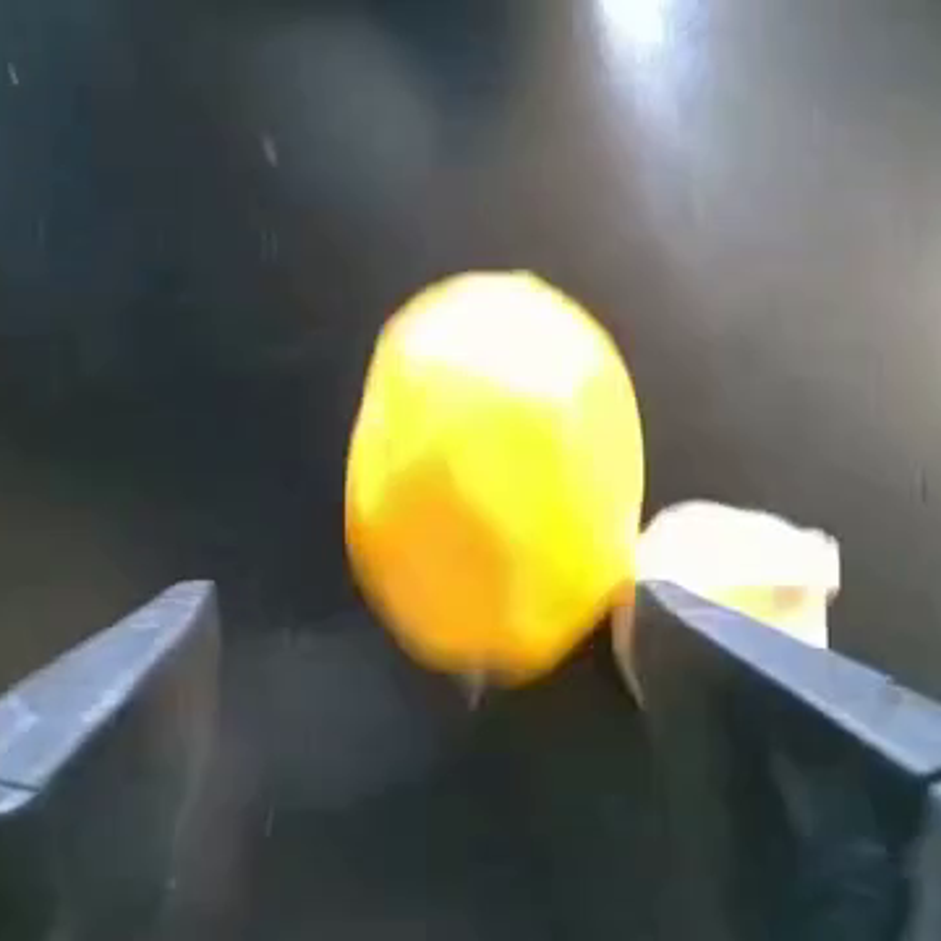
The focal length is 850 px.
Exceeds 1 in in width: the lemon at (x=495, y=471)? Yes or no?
yes
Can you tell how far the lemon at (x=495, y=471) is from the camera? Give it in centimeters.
approximately 11.4 cm
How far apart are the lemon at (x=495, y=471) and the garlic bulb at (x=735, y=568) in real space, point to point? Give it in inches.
approximately 1.9 in
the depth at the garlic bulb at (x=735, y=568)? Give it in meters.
approximately 0.135 m
